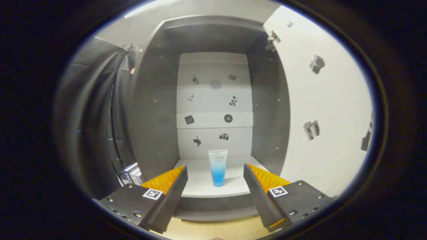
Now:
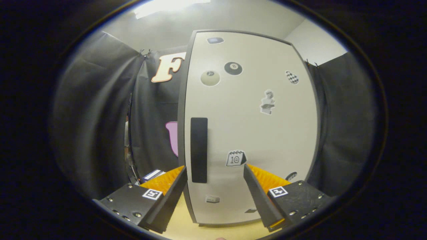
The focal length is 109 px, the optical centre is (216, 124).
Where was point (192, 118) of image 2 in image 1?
moved
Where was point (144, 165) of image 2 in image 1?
[128, 158]
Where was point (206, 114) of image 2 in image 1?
moved
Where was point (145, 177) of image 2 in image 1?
[125, 170]
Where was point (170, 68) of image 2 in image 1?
hidden
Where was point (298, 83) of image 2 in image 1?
moved
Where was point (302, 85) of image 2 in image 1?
moved
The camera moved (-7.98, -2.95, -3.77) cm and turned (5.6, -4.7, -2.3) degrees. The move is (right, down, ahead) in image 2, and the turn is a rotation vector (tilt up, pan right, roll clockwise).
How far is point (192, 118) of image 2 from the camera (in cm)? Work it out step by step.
In image 1: it moved, so can't triangulate
Estimated depth ~ 19.7 cm
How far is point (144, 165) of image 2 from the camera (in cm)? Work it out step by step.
In image 1: (128, 158)
Lens distortion: too large to triangulate
Estimated depth ~ 65.1 cm
